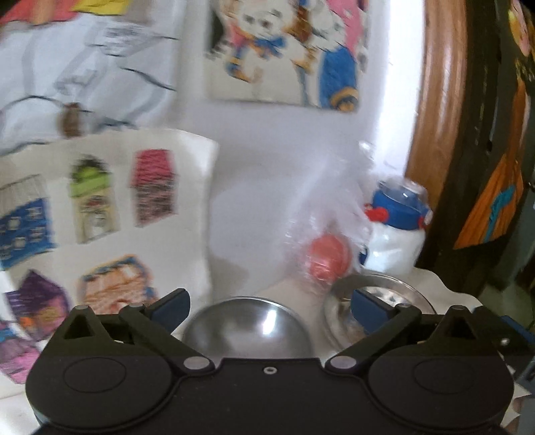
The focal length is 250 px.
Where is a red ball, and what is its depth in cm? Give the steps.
Location: (329, 256)
Edges: (305, 272), (349, 245)
Size in the image = √((349 - 305)² + (272 - 245)²) = 52 px
Physical size ≈ 7.2 cm
Depth = focal length · physical size / size in the image = 250 · 7.2 / 52 = 34.6 cm
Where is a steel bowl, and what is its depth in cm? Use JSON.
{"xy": [247, 326], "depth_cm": 25.1}
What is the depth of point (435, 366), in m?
0.048
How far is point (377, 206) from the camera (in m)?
0.332
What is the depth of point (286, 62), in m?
0.211
